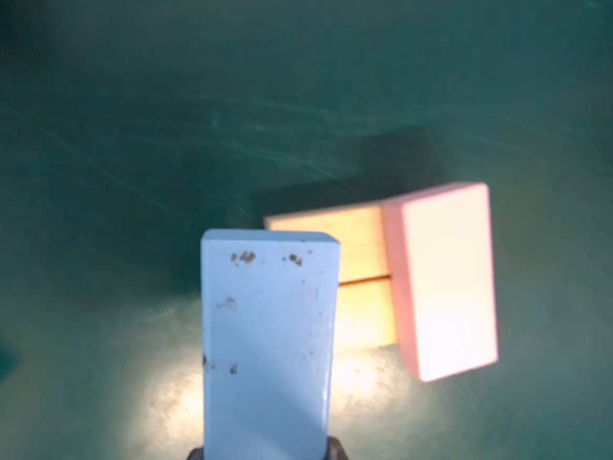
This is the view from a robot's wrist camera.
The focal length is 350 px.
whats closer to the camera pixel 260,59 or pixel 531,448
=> pixel 260,59
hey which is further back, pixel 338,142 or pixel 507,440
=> pixel 507,440
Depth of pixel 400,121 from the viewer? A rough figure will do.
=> ~6 inches
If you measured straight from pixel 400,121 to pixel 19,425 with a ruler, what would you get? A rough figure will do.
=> ~7 inches
